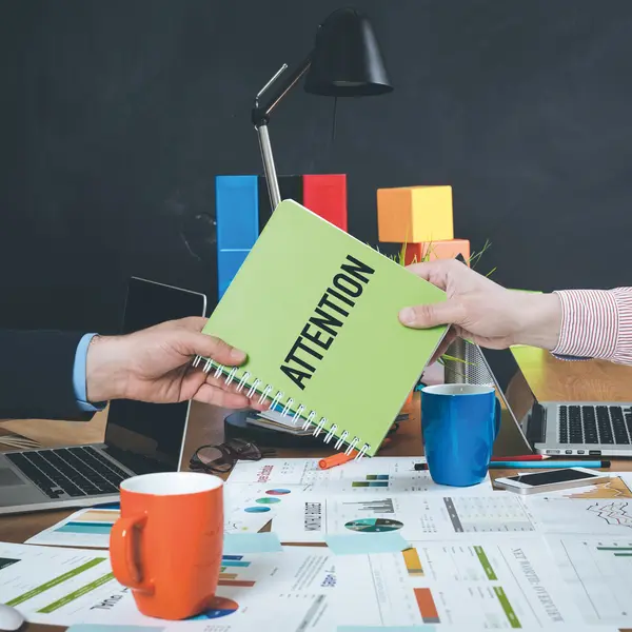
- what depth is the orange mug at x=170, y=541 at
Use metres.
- 1.11 m
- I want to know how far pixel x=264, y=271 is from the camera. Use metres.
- 1.33 m
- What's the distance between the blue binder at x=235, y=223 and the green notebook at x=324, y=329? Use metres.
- 0.83 m
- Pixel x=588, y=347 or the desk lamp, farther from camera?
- The desk lamp
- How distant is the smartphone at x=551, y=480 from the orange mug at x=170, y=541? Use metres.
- 0.49 m
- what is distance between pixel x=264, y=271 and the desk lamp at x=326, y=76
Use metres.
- 0.72 m
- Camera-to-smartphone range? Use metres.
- 1.43 m
